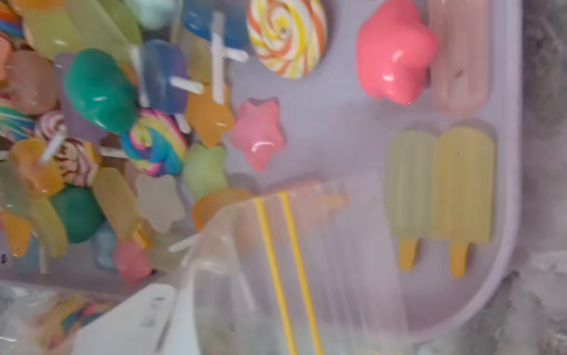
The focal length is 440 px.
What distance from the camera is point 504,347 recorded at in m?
0.10

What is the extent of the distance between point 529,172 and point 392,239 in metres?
0.04

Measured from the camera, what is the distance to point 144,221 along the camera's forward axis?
19.4 centimetres

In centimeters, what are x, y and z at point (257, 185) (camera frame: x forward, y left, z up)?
(15.9, 0.7, -0.3)

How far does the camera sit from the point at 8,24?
7.87 inches

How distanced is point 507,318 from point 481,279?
0.01 m

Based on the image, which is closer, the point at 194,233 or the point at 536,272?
the point at 536,272

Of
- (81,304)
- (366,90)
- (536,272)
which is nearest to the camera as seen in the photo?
(536,272)

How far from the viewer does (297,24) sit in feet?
0.45

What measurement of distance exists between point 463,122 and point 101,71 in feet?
0.38

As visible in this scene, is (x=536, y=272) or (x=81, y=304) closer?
(x=536, y=272)

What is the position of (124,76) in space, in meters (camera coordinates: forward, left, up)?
(0.171, 0.048, 0.029)

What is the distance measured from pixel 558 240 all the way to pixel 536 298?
15 mm

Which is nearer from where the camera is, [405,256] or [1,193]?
[405,256]

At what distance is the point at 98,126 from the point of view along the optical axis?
0.17 meters

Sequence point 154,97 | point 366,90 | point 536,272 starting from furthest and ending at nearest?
point 154,97, point 366,90, point 536,272

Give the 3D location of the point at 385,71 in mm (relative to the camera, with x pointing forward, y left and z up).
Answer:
(111, -26, 24)

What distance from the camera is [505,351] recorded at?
104mm

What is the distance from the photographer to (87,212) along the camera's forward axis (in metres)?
0.21

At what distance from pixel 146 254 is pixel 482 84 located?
14.7cm

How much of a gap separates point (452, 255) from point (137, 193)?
133mm

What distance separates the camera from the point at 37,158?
20.5 centimetres

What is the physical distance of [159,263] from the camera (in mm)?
192
